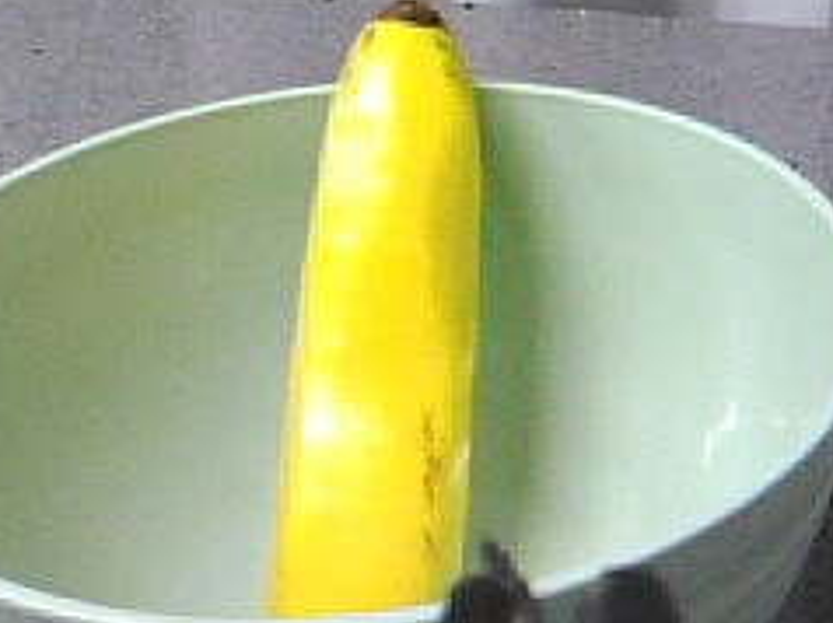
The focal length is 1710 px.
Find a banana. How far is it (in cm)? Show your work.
Pixel: (393, 264)
Edge pixels: (303, 304), (477, 319)
Span in pixels = sqrt((477 - 303)^2 + (319 - 304)^2) = 175 px
Real span: about 3.8 cm
Distance = focal length * real span / span in pixels = 1710 * 3.8 / 175 = 37.1 cm
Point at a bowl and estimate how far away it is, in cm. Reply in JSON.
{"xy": [50, 383], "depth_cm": 37.2}
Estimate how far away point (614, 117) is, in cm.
39.4
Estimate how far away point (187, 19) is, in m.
0.737
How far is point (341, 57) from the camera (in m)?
0.692
